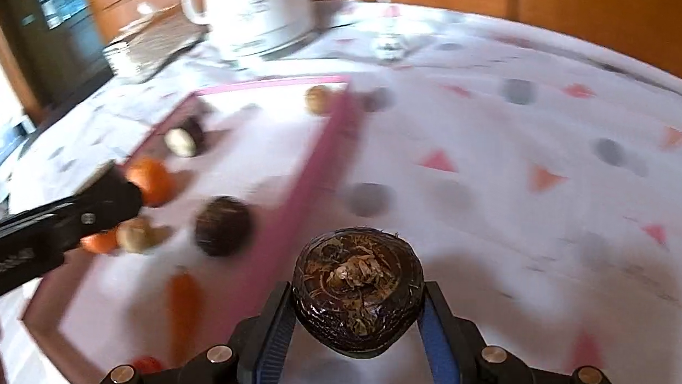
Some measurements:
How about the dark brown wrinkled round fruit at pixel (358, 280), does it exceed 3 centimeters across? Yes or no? Yes.
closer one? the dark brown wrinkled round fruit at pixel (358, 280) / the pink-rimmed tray dark brown wrinkled round fruit
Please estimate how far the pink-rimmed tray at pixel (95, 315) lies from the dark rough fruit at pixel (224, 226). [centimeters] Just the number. 12.7
